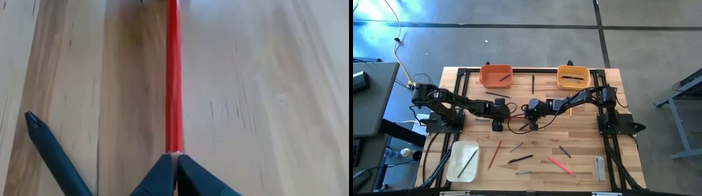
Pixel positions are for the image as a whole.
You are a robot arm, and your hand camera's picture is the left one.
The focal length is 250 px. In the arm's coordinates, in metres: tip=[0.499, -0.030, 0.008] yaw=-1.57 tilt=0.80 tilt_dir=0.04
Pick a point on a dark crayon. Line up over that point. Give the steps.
Dark crayon: at (61, 169)
Going straight down, the gripper lands at: (177, 170)
Error right in the image ≈ -0.054 m
Error up in the image ≈ 0.000 m
Image right, in the arm's axes = (cos(yaw), sin(yaw)) = (cos(-1.57), sin(-1.57)) = (0.001, -1.000)
Image up, in the arm's axes = (-sin(yaw), cos(yaw)) = (1.000, 0.001)
Move = error right × image right + error up × image up = -0.054 × (0.001, -1.000) + 0.000 × (1.000, 0.001) = (0.000, 0.054) m
Goal = tip + move = (0.499, -0.030) + (0.000, 0.054) = (0.499, 0.024) m
Distance to move = √(0.000² + 0.054²) = 0.054 m
Lined up to begin with (within 0.02 m)? 0.054 ≥ 0.02, so no
